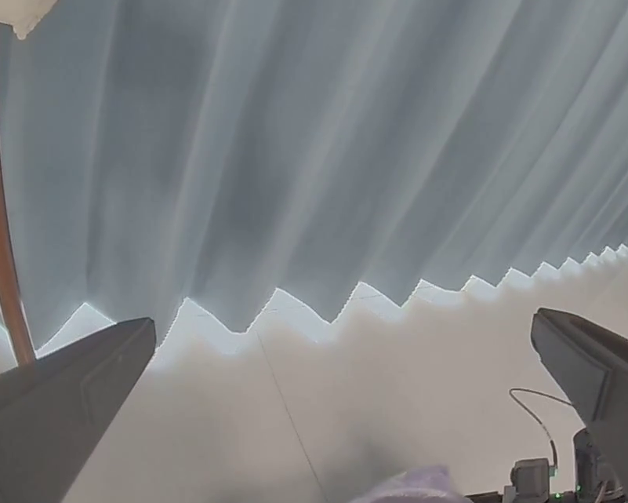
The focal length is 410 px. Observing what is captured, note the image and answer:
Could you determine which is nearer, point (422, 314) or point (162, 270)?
point (162, 270)

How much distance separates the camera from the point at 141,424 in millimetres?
641

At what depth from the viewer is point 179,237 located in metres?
0.55

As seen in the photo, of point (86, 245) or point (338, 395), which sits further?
point (338, 395)

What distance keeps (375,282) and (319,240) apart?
0.867ft

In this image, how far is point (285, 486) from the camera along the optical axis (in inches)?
25.78

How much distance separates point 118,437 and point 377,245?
0.54 metres

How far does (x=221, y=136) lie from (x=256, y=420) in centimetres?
49.4

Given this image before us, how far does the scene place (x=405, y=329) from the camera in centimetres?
101.3

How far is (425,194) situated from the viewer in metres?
0.85

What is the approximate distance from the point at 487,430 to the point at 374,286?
41.9 centimetres

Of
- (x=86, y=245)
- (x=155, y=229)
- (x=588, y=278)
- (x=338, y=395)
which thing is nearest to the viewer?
(x=155, y=229)

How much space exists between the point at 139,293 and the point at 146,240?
112 millimetres

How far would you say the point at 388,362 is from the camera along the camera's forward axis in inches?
36.26

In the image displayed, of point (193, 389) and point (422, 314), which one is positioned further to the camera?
point (422, 314)

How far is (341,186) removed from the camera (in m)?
0.73

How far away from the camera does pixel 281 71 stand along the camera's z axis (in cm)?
49.3

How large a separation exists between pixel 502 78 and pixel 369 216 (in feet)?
1.18

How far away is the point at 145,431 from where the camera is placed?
25.05 inches

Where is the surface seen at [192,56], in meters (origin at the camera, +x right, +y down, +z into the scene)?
(-0.132, -0.197, 0.383)

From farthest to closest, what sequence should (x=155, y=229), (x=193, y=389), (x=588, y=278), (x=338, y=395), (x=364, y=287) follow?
(x=588, y=278) > (x=364, y=287) > (x=338, y=395) > (x=193, y=389) > (x=155, y=229)

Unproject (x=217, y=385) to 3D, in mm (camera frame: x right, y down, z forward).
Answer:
(-172, 247, 747)

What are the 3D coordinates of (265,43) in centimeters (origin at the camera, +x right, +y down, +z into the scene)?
(-6.7, -26.5, 47.7)
